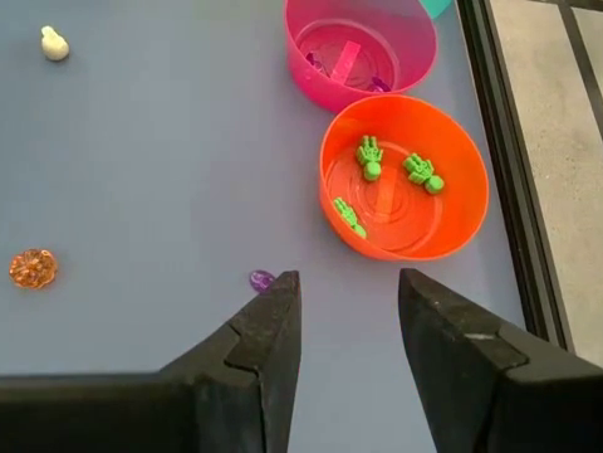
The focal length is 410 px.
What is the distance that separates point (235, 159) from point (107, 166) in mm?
85

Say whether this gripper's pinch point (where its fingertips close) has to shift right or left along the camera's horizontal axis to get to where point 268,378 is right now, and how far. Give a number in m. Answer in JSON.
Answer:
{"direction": "left", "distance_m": 0.018}

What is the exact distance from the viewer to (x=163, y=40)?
1.020 feet

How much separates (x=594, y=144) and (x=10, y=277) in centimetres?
178.6

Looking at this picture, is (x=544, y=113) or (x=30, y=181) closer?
(x=30, y=181)

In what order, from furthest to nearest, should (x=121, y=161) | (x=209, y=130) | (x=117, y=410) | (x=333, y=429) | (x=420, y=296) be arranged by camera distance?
(x=209, y=130) > (x=121, y=161) > (x=333, y=429) > (x=420, y=296) > (x=117, y=410)

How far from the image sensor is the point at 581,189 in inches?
54.68

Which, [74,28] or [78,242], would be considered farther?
[74,28]

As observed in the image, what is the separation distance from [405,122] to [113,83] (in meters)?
0.212

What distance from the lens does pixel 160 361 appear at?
241 millimetres

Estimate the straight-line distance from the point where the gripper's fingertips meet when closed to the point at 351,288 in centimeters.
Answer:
17.3

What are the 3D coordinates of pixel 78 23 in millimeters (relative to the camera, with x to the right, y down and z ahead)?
(-165, -150, 301)

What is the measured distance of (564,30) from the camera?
1.643 m

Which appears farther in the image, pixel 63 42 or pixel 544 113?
pixel 544 113

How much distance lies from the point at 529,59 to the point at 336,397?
1.721m

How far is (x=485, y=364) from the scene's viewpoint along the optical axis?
6.1 cm

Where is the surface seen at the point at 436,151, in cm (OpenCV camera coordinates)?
(10.1, -5.6, 30.3)

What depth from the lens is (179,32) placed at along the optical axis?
0.317 m

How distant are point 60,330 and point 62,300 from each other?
0.017 metres

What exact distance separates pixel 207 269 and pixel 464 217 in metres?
0.177

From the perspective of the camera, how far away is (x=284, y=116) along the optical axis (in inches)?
12.26

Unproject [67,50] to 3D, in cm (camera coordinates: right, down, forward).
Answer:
(-16.4, -12.3, 28.6)

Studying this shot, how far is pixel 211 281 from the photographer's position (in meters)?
0.262

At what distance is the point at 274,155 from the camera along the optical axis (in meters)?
0.299

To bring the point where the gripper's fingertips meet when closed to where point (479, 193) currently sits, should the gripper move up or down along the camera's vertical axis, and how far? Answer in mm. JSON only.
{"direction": "up", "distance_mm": 41}

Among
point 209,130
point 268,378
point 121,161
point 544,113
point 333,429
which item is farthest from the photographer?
point 544,113

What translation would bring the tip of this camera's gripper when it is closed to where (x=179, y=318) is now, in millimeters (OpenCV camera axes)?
(-87, 38, 142)
